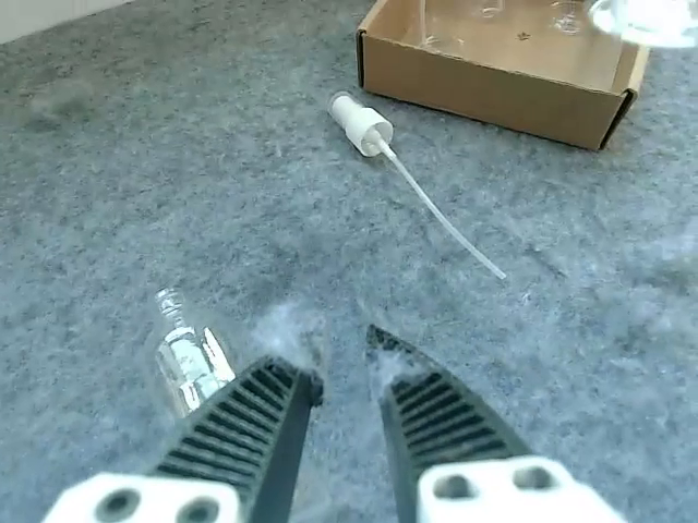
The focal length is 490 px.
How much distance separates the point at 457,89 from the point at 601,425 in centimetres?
19.1

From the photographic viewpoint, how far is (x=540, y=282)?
0.237 metres

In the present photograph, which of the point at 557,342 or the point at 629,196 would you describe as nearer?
the point at 557,342

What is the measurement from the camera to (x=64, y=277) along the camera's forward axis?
259 mm

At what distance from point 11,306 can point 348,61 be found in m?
0.252

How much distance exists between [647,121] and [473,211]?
0.409 feet

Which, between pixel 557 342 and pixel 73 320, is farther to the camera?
pixel 73 320

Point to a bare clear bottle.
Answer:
(185, 357)

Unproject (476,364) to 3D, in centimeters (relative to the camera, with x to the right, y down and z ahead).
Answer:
(5.6, 4.6, 21.8)

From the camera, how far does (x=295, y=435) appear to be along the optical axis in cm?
10.6

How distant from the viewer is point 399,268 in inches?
9.75

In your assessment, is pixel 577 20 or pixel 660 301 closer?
pixel 660 301

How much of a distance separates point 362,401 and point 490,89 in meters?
0.184

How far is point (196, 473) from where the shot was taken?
8.5 centimetres

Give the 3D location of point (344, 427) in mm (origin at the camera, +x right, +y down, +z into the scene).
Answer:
(-2, 70, 207)

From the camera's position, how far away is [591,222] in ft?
0.833

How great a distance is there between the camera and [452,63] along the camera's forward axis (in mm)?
274

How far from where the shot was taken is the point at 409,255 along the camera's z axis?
0.824 ft
